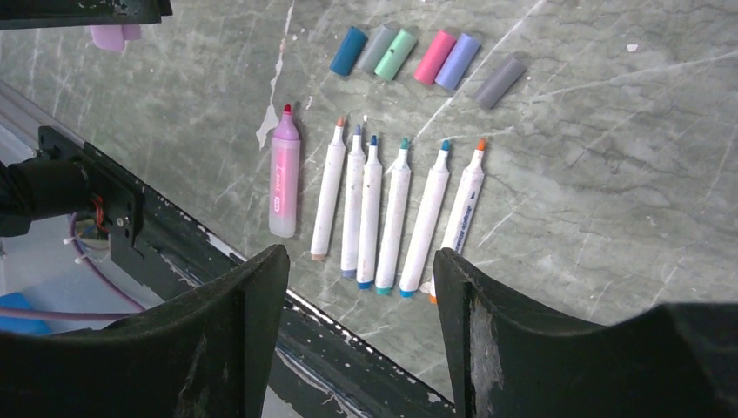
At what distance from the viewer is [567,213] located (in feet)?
0.697

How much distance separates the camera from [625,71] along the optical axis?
0.186 metres

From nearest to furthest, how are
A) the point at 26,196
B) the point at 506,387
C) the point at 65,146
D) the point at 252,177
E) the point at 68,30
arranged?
the point at 506,387 → the point at 252,177 → the point at 26,196 → the point at 68,30 → the point at 65,146

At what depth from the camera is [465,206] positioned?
229 millimetres

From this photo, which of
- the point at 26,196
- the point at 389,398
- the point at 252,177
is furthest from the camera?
the point at 26,196

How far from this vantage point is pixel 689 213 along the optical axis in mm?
186

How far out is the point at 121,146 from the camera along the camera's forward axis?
408 mm

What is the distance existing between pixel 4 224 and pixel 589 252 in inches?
19.59

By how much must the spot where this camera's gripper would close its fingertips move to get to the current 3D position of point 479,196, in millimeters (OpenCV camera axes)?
(70, -25, 85)

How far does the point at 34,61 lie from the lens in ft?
1.497

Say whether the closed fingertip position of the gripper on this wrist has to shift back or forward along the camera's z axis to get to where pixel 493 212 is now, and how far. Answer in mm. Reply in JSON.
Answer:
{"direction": "forward", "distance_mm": 83}

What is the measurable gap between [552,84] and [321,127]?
155 mm

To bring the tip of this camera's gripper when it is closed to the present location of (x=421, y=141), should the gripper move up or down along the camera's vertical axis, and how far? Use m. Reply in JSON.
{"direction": "up", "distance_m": 0.061}

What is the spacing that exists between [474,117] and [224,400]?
195 mm

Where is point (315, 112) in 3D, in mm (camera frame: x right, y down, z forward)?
(-44, -69, 278)

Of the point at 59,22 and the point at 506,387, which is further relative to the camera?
the point at 59,22

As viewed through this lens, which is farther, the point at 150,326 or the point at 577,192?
the point at 577,192

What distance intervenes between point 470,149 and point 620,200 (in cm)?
8.5

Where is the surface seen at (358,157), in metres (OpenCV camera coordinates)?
(-0.012, -0.034, 0.260)

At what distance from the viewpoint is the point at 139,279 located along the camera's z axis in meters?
0.438

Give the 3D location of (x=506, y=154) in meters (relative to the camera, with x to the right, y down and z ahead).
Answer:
(0.076, -0.031, 0.221)

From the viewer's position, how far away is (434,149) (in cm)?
24.1

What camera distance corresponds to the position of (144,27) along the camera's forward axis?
348 millimetres

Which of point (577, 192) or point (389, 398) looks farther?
point (389, 398)

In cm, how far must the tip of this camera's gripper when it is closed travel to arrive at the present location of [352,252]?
13.3

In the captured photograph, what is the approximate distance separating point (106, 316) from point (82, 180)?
19.0cm

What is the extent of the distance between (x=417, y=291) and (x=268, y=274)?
16.8 centimetres
